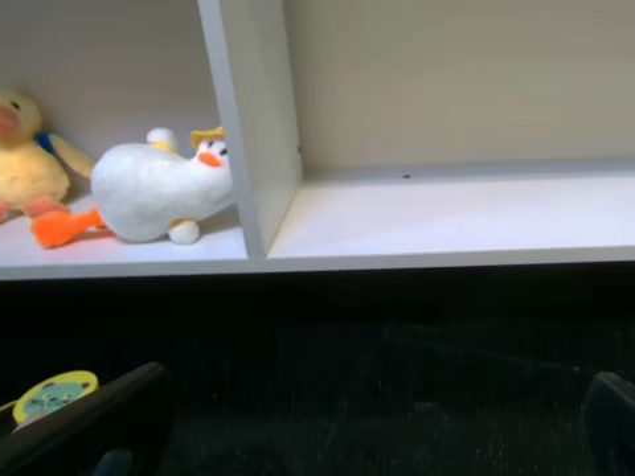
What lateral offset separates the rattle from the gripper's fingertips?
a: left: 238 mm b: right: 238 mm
a: left: 238 mm
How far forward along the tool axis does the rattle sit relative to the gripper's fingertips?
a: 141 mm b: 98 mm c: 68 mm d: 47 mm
a: 141 mm
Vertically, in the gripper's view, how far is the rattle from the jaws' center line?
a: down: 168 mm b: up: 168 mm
a: down: 168 mm
